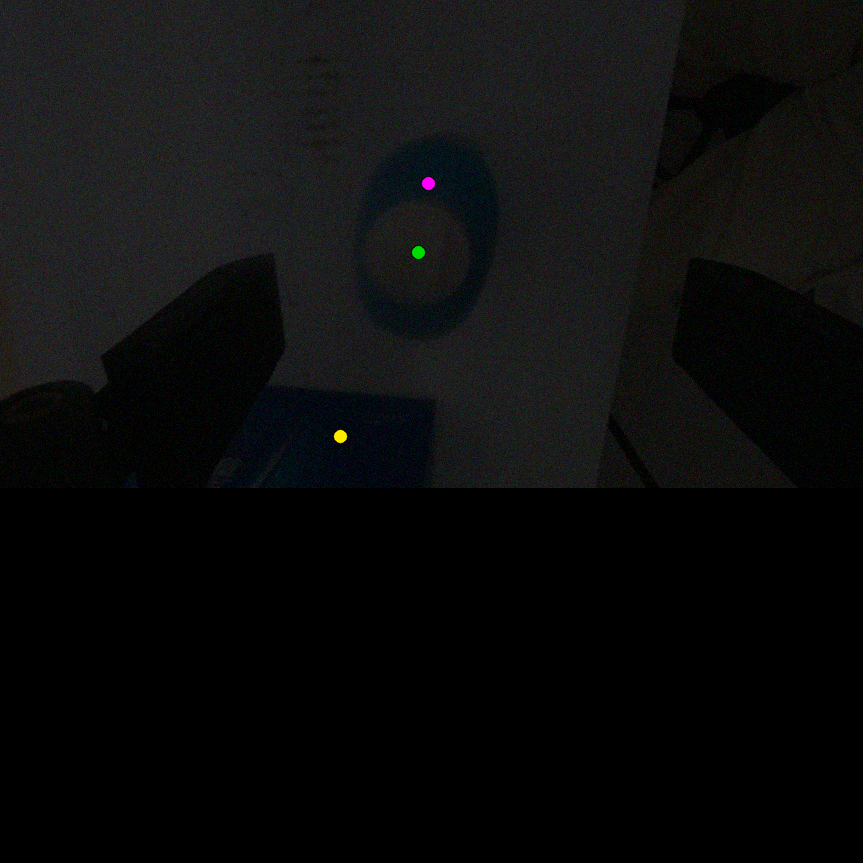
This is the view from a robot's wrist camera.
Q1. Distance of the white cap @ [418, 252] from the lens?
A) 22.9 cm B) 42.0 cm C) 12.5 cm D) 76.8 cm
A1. C

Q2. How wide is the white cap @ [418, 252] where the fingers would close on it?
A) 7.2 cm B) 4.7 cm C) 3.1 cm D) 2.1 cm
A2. C

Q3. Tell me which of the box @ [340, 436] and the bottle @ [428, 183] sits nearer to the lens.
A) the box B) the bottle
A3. B

